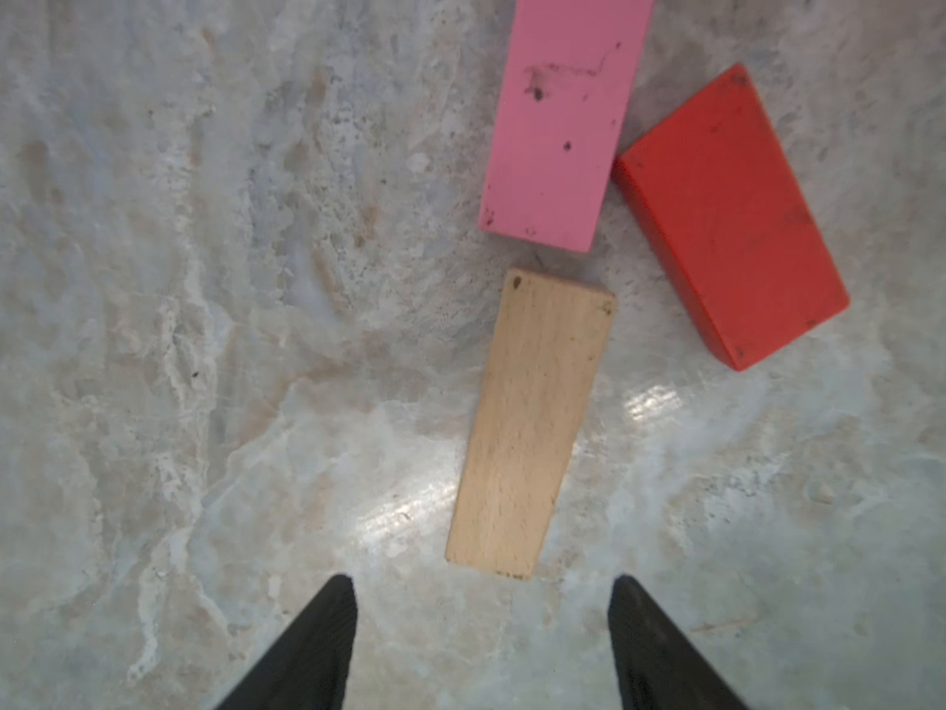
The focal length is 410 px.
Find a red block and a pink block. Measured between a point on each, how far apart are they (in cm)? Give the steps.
Red block: at (730, 214), depth ≈ 9.9 cm
Pink block: at (563, 120), depth ≈ 9.6 cm
Offset across the image ≈ 4.5 cm
Depth offset = 9.9 - 9.6 = 0.3 cm
Total distance = sqrt(offset across the image^2 + depth offset^2) = sqrt(4.5^2 + 0.3^2) = 4.5 cm
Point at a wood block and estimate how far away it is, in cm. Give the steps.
Position in the image: (530, 423)
Opposite edges: (485, 572), (564, 279)
Size in the image = sqrt((564 - 485)^2 + (572 - 279)^2) = 303 px
Real size ≈ 9.2 cm
Distance = focal length * real size / size in the image = 410 * 9.2 / 303 = 12.4 cm
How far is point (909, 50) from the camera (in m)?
0.100
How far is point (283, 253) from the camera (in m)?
0.126
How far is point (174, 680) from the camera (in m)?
0.184
